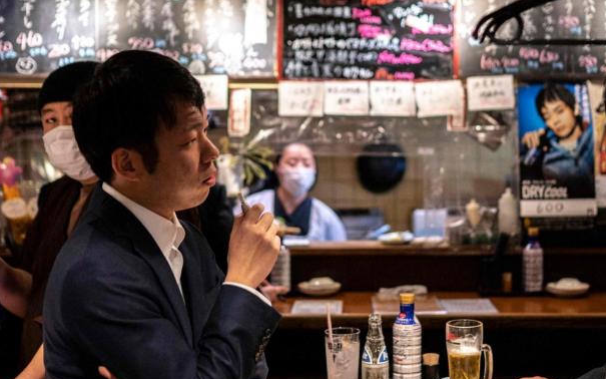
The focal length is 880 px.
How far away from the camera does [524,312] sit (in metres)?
4.68

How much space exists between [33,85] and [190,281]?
153 inches

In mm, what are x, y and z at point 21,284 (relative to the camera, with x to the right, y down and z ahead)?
(-1056, 356, 3341)

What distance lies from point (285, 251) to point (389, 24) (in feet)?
5.26

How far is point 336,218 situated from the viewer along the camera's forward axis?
6.84 metres

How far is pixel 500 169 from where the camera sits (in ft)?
18.7

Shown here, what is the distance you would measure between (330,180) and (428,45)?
102 inches

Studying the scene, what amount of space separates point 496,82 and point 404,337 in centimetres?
295

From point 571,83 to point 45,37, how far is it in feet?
10.9

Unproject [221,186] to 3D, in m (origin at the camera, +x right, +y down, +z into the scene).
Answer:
(-0.42, -0.01, 4.62)

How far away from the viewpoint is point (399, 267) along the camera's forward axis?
545 centimetres

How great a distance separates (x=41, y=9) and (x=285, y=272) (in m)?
2.27

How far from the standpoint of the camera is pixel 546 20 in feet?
18.1

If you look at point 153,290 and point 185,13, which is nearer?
point 153,290

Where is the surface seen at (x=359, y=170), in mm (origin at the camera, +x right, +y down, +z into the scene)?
(510, -168, 7975)

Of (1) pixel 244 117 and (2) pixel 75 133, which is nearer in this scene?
(2) pixel 75 133

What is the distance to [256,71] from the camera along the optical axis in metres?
5.65

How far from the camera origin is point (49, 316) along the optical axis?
2022mm

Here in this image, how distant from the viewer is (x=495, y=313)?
4.64 meters

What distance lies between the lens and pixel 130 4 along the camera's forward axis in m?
5.65

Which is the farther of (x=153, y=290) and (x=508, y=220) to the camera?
(x=508, y=220)
